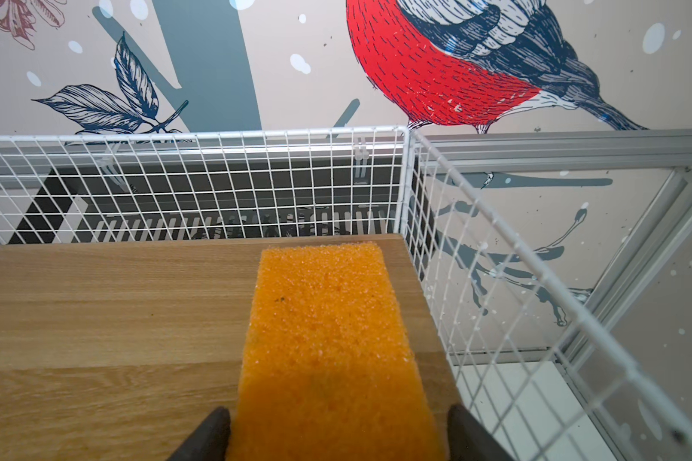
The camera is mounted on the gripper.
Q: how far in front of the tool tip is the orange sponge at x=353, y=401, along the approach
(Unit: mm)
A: 5mm.
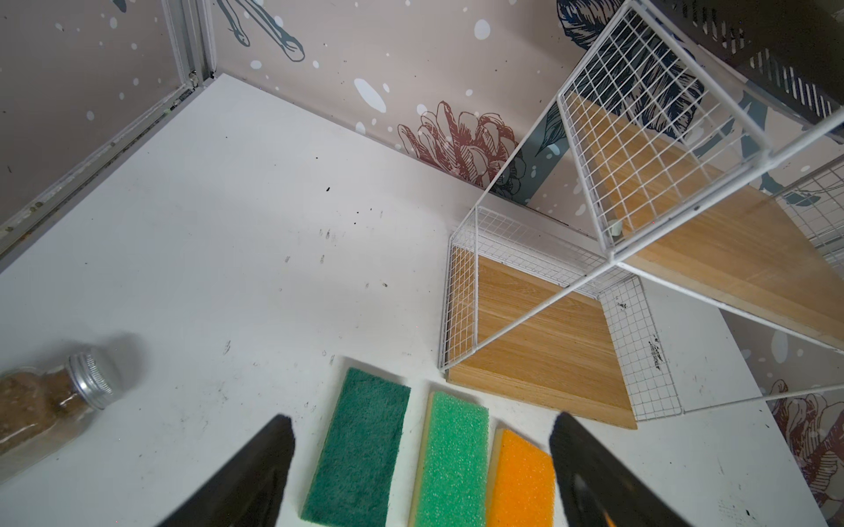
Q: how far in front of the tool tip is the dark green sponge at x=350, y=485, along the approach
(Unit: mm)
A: 82mm.
